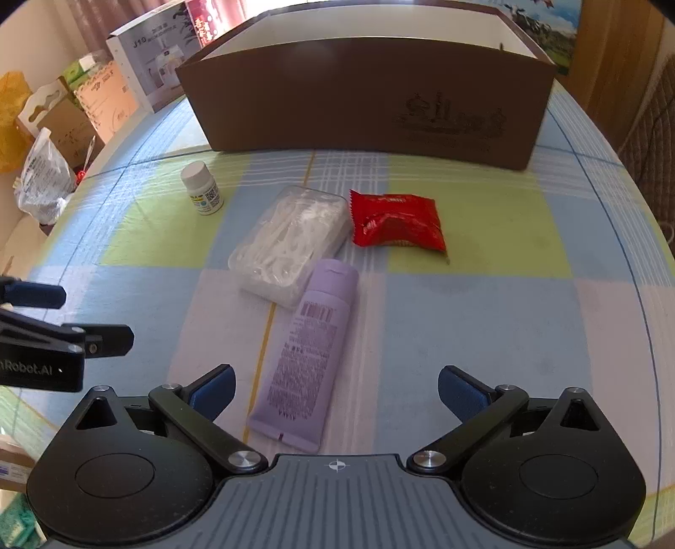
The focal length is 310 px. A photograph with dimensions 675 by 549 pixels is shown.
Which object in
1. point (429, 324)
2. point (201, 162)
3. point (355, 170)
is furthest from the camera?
point (355, 170)

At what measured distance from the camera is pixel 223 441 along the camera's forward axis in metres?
0.062

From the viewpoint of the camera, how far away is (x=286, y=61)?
208 millimetres

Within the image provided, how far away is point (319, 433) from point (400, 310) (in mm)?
91

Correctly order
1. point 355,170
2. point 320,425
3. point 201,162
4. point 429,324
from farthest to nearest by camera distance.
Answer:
point 355,170 → point 201,162 → point 429,324 → point 320,425

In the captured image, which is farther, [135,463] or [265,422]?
[265,422]

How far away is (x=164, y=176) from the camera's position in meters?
0.321

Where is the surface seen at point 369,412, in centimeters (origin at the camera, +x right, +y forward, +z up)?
(2.0, 16.9, -7.2)

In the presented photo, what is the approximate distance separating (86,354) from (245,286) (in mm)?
118

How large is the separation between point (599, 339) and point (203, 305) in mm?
296

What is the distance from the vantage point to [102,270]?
258 mm

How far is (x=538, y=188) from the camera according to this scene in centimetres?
23.7

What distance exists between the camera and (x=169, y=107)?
0.436m

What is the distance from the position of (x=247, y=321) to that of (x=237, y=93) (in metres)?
0.213

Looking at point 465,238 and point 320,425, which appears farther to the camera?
point 465,238

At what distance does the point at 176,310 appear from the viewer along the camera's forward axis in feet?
0.723

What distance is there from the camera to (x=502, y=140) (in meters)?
0.228

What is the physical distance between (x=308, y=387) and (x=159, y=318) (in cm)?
13.9

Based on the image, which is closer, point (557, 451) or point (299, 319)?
point (557, 451)

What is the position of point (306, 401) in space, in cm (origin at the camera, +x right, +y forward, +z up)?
(-1.6, 16.4, -6.2)

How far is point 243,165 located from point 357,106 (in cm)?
13.6

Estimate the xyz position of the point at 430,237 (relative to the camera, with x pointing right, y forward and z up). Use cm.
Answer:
(6.6, 20.6, 3.5)

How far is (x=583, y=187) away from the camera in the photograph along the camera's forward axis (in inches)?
9.13
